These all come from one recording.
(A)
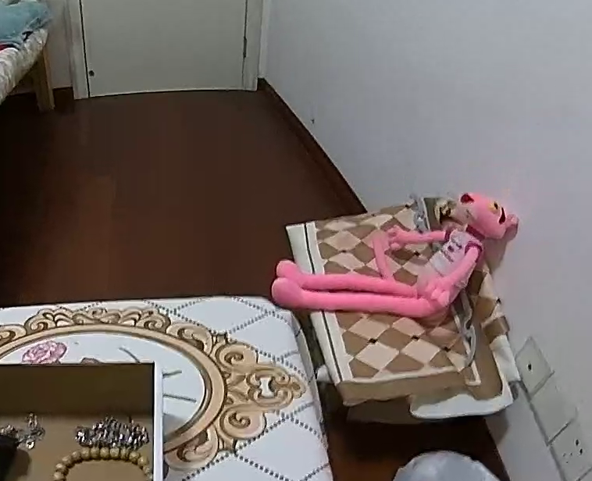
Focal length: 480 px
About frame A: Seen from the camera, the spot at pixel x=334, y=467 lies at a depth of 0.85 m.
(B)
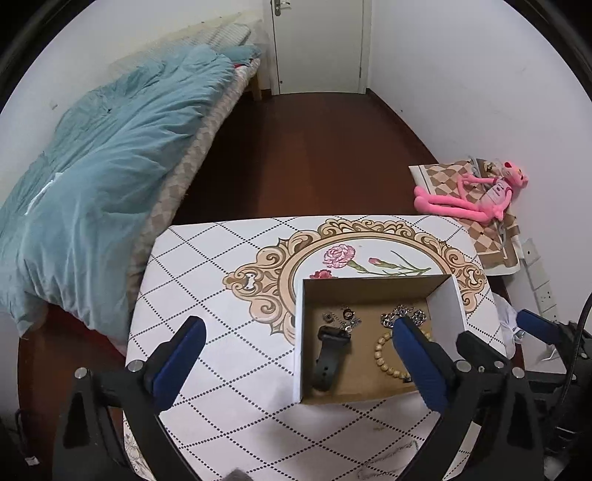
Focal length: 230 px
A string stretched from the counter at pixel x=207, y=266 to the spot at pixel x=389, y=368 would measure 0.28 m.
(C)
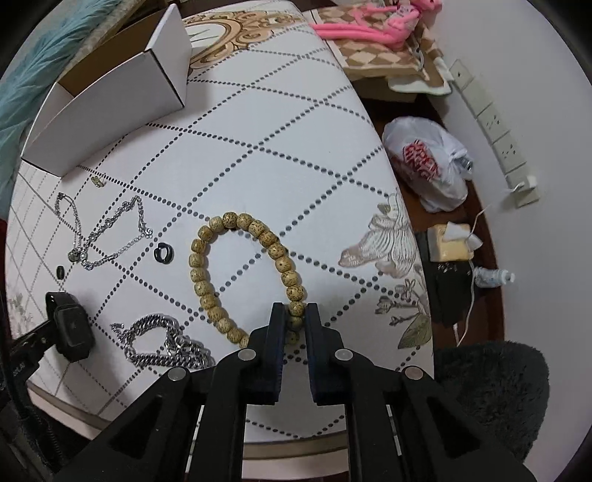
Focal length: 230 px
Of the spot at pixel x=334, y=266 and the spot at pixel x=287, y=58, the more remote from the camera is the spot at pixel x=287, y=58.
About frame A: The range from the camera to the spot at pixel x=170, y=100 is 2.30 m.
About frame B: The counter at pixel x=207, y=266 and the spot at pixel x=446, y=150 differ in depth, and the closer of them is the counter at pixel x=207, y=266.
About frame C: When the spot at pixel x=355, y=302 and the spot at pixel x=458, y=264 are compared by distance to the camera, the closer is the spot at pixel x=355, y=302.
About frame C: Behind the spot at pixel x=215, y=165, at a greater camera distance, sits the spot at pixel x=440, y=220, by 0.44 m.
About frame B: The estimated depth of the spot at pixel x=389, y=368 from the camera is 0.23 m.
